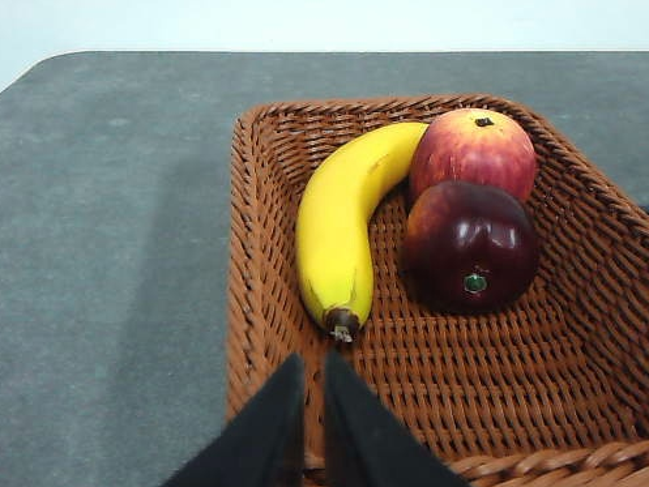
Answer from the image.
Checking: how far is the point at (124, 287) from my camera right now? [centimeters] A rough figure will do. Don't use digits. thirty-three centimetres
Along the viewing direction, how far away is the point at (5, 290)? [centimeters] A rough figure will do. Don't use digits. thirty-three centimetres
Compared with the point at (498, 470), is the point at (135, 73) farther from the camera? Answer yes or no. yes
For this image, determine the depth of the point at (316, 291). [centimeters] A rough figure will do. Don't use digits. twenty-six centimetres
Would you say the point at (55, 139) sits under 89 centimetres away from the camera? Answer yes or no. yes
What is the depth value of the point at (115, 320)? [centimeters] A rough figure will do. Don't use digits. thirty-one centimetres
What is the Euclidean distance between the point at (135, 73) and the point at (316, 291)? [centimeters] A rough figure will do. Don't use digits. forty-seven centimetres
